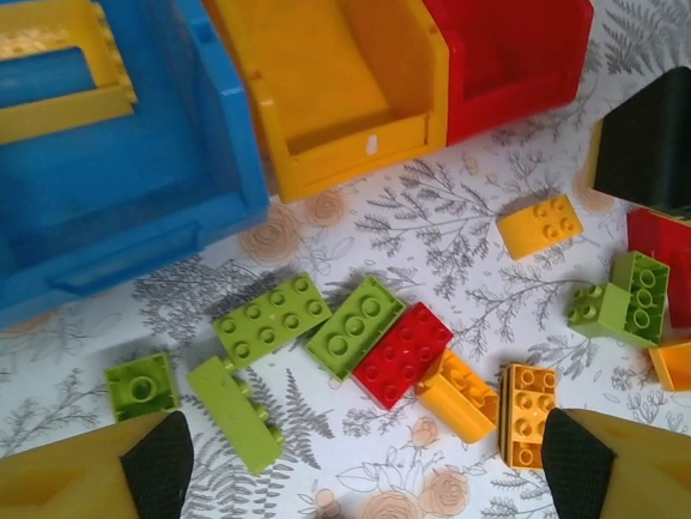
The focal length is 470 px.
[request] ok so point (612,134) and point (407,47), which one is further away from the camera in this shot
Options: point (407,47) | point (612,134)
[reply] point (407,47)
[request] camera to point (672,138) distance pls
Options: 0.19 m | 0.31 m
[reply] 0.19 m
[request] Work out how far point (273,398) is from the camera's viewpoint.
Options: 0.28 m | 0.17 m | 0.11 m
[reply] 0.28 m
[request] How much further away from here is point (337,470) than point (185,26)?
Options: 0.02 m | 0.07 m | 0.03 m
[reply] 0.07 m
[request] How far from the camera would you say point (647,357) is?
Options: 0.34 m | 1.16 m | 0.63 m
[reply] 0.34 m
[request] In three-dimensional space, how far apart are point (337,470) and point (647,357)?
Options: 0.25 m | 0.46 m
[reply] 0.25 m
